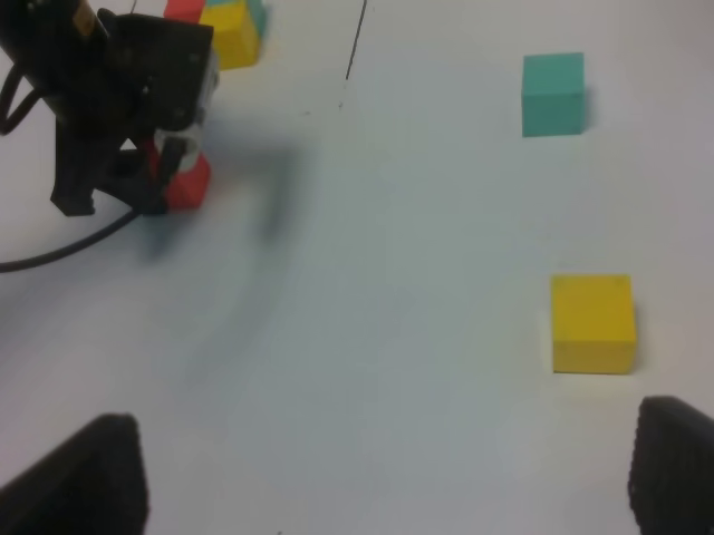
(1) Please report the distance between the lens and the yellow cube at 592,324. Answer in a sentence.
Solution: The yellow cube at 592,324 lies at roughly 335 mm from the camera.
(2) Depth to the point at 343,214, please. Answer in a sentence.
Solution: Looking through the camera, the point at 343,214 is about 452 mm away.
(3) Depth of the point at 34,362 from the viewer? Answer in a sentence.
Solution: The range from the camera to the point at 34,362 is 418 mm.
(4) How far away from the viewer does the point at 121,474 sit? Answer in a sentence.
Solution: Relative to the camera, the point at 121,474 sits at a depth of 109 mm.
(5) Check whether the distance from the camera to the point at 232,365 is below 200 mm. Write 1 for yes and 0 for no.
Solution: 0
